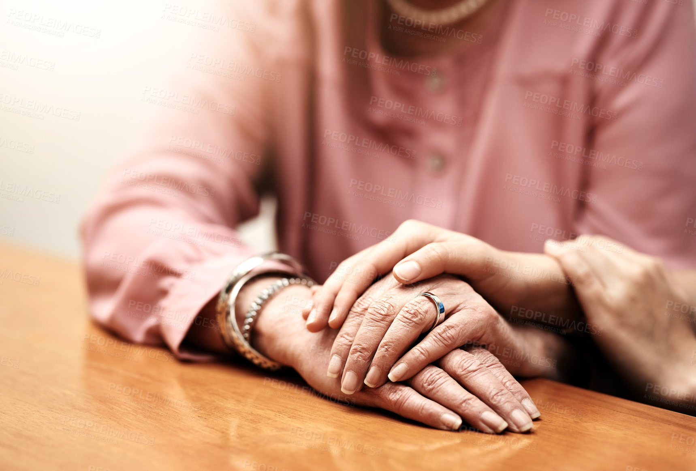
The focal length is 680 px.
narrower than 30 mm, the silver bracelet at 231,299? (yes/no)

No

